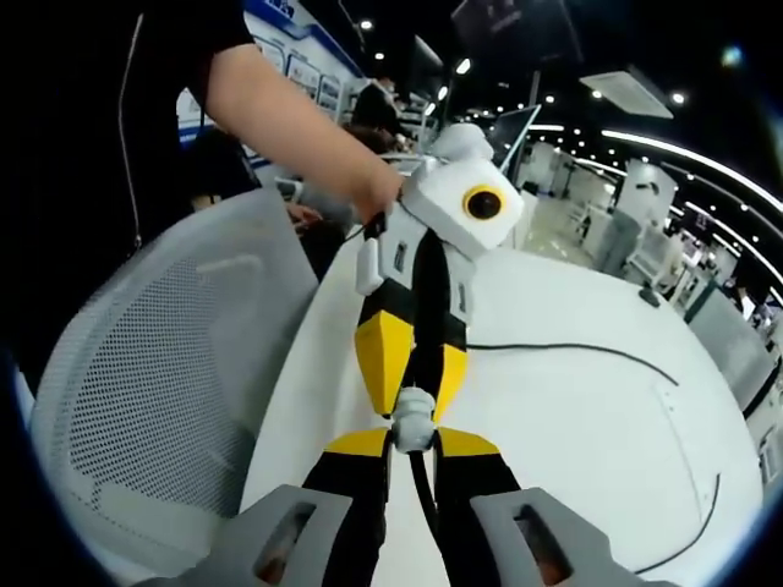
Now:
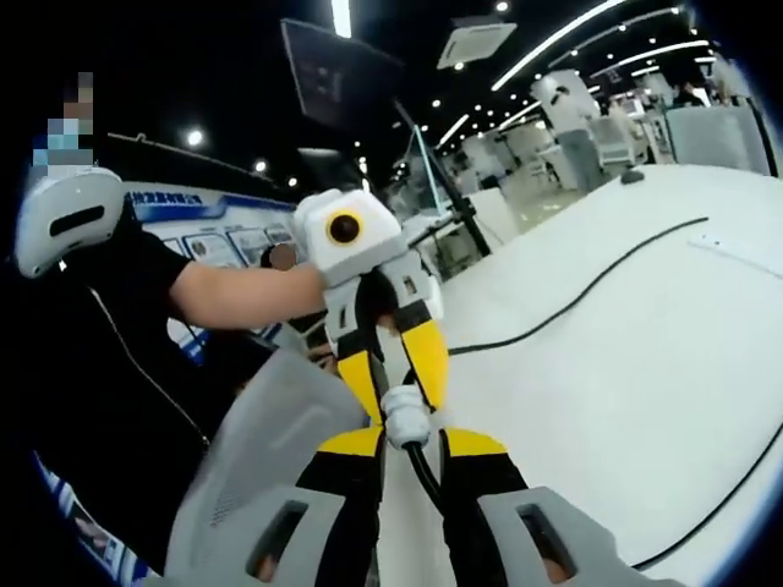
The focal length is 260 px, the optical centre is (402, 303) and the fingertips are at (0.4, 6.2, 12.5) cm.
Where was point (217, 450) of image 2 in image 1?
[142, 258]
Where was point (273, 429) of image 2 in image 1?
[205, 258]
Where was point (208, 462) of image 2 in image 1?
[128, 268]
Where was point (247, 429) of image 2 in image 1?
[185, 250]
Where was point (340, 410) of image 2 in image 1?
[276, 273]
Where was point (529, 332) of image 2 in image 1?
[494, 346]
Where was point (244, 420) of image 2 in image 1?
[187, 239]
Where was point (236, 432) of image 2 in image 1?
[173, 248]
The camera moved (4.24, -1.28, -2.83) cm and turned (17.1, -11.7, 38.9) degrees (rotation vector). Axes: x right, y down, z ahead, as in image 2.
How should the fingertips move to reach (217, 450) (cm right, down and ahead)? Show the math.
In image 1: (142, 258)
Lens distortion: too large to triangulate
Depth ≈ 20.4 cm
Right of the camera ≈ -21.2 cm
Down from the camera ≈ 16.8 cm
Offset = (right, down, depth) - fingertips = (-21.2, 16.8, 20.4) - (0.4, 6.2, 12.5) = (-21.6, 10.6, 7.9) cm
Between the fingers? no
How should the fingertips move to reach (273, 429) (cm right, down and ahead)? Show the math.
In image 1: (205, 258)
Lens distortion: too large to triangulate
Depth ≈ 26.4 cm
Right of the camera ≈ -15.9 cm
Down from the camera ≈ 15.6 cm
Offset = (right, down, depth) - fingertips = (-15.9, 15.6, 26.4) - (0.4, 6.2, 12.5) = (-16.3, 9.4, 13.9) cm
Between the fingers? no
